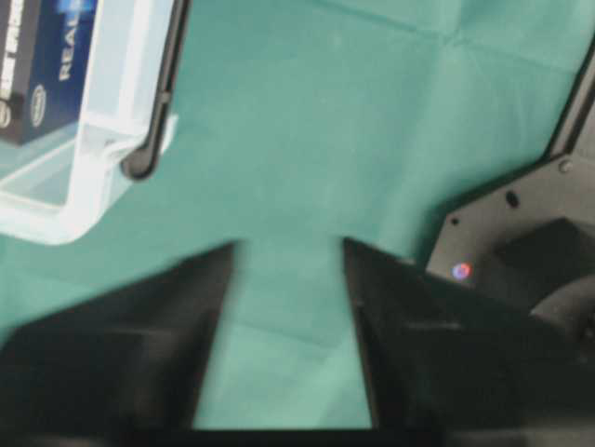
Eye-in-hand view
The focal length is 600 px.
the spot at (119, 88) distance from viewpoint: 0.244 m.
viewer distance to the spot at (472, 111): 0.402 m.
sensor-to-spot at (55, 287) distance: 0.458 m.
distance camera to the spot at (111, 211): 0.436 m.
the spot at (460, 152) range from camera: 0.411 m.
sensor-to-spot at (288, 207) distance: 0.431 m.
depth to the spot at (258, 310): 0.460 m.
